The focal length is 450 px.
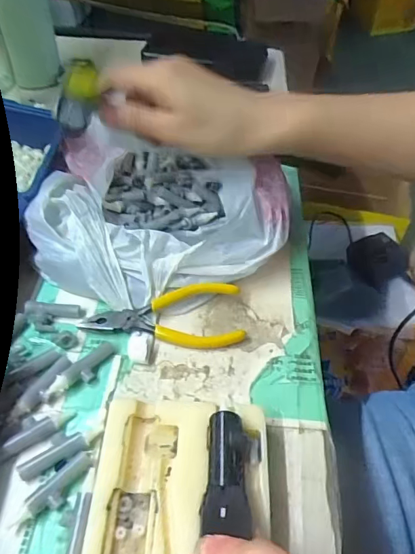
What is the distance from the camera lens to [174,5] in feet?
2.339

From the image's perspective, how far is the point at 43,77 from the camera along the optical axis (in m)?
0.519

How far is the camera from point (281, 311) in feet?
1.087

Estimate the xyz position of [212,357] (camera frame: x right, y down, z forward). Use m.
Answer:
(0.003, 0.055, 0.302)

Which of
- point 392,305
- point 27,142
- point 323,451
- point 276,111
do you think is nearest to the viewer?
point 323,451

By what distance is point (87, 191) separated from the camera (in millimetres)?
356

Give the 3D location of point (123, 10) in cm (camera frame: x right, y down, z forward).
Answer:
(-14.4, -45.7, 76.4)

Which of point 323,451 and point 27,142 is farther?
point 27,142

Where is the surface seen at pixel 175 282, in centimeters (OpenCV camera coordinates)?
(-2.3, 0.4, 32.4)

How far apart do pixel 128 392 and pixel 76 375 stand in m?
0.034

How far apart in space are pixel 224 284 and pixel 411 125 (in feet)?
0.562

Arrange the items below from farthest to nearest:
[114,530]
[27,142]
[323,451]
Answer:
[27,142] > [323,451] > [114,530]

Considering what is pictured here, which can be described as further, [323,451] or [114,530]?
[323,451]

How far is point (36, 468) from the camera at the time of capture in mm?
244

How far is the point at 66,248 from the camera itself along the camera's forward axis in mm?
322

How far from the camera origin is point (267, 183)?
0.346 metres

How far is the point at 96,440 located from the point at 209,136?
8.00 inches

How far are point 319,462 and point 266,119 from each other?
21.8cm

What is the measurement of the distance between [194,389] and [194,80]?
0.203 meters

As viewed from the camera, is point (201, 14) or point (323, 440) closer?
point (323, 440)

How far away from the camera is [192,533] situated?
0.709ft

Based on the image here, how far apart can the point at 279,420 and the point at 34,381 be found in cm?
15.4

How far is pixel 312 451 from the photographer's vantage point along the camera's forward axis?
10.44 inches
